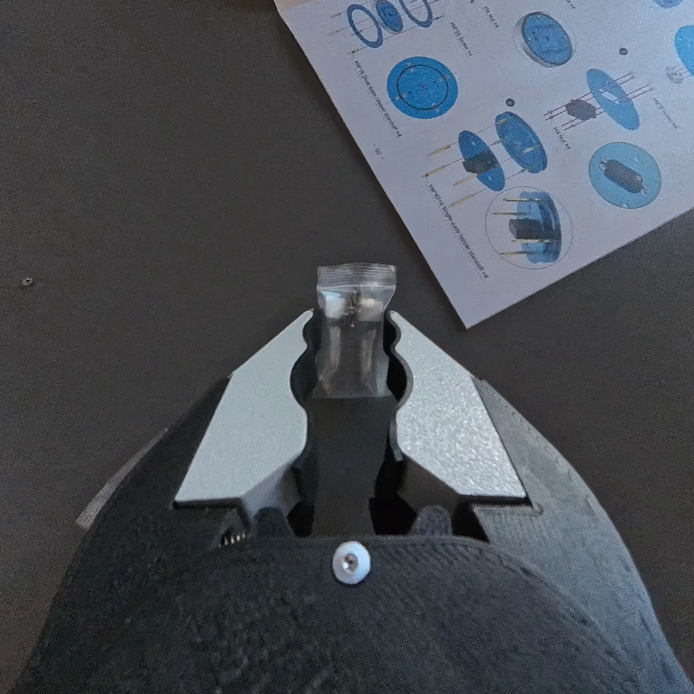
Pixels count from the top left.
The photo places the spot at (450, 64) at a depth of 7.0 inches.
With the spot at (233, 554) set to zero depth, the spot at (446, 23) sits at 5.0 inches.
Between the spot at (139, 660) and the spot at (512, 295), the greater distance from the camera belongs to the spot at (512, 295).
The spot at (469, 141) appears at a camera distance of 6.7 inches.
From the viewpoint of this photo, the spot at (523, 124) is 6.8 inches away.
